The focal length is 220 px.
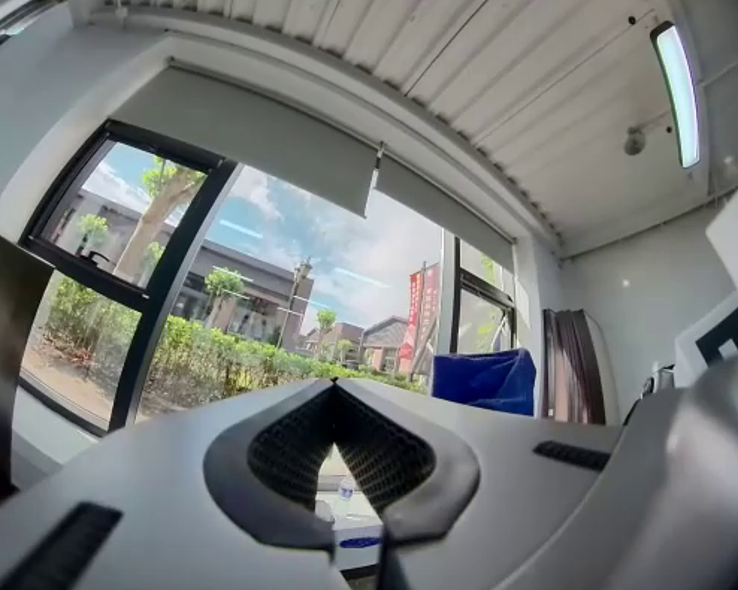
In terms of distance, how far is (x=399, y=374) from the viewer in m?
1.461

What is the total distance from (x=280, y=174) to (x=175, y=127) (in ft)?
2.304

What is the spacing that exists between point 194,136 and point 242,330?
110.8 cm

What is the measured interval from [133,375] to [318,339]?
0.893 metres

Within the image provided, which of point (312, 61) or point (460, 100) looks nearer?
point (312, 61)

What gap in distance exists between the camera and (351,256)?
1.325m

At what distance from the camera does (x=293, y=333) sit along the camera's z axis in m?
1.100

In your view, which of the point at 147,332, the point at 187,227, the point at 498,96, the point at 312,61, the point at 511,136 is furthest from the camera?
the point at 511,136

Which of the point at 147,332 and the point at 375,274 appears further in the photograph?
the point at 375,274

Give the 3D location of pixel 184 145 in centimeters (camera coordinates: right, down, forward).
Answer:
(-99.5, -81.4, 82.1)

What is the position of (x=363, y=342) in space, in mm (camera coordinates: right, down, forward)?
(-28, 283, 1331)

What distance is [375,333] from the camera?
1.384 m

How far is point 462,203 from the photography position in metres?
1.889

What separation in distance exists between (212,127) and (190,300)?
100.1 cm

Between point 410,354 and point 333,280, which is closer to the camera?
point 333,280

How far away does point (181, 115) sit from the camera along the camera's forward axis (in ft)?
2.576

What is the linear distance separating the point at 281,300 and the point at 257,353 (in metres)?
0.284

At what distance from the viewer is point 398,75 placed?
47.13 inches

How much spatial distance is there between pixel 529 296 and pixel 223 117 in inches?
114.02

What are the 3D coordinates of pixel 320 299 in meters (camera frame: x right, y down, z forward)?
(-0.260, 0.026, 1.196)

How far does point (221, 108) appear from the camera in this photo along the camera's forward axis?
91.9cm

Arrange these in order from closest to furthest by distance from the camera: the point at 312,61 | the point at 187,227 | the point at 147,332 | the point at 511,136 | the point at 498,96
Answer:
the point at 147,332
the point at 187,227
the point at 312,61
the point at 498,96
the point at 511,136

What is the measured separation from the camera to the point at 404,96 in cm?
134.1
